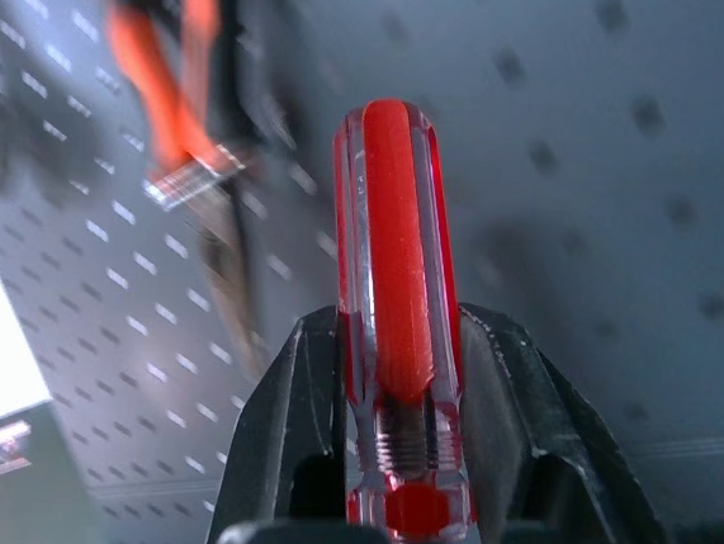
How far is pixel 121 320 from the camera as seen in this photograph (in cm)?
22.7

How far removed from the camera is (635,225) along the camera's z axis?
12.5cm

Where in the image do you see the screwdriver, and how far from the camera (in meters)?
[394,291], 0.094 meters

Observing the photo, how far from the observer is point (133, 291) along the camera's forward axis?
217mm

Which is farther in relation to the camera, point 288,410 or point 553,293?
point 553,293

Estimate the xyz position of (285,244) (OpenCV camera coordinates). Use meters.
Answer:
(-0.026, -0.009, 0.169)

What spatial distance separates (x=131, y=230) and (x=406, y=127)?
0.146 m

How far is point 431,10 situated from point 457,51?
1.3cm

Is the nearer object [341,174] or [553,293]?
[341,174]

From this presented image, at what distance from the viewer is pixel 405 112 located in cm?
10.5

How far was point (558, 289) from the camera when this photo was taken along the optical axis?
138mm

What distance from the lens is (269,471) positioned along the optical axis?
62mm

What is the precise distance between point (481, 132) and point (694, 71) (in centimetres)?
4.9

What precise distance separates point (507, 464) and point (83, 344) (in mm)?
239

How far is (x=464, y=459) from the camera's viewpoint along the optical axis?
0.088 m

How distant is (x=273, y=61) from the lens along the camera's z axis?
0.152 meters

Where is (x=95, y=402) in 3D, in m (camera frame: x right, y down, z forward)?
(-0.138, 0.068, 0.256)

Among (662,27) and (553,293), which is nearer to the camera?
(662,27)
